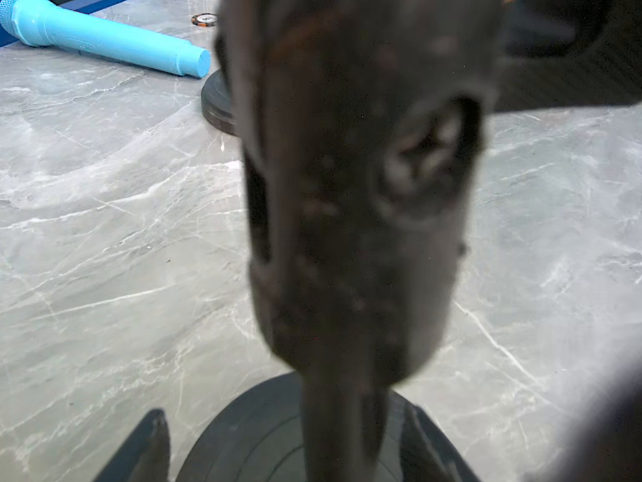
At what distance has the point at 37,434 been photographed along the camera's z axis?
165mm

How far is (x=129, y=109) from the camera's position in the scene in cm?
33.5

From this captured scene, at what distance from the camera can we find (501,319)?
226 mm

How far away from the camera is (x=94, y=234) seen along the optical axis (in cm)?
23.7

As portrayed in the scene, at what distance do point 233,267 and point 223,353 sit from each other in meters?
0.050

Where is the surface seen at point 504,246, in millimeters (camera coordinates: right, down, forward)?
(110, 1, 263)

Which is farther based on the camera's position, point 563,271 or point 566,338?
point 563,271

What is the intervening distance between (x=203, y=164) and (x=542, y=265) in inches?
8.96

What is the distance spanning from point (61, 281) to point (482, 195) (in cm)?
26.9

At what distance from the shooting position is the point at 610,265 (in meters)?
0.261

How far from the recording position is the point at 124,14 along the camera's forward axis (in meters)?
0.492

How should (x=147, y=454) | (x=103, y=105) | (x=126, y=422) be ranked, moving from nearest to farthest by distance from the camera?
(x=147, y=454)
(x=126, y=422)
(x=103, y=105)

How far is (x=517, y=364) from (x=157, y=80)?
0.358 m

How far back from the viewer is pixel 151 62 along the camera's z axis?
0.375m

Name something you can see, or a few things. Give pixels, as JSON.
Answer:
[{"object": "pole", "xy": [335, 472]}]

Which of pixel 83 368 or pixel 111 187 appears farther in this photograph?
pixel 111 187

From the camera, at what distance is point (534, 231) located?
0.275 metres

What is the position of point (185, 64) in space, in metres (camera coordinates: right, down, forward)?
(-0.130, -0.158, 0.370)
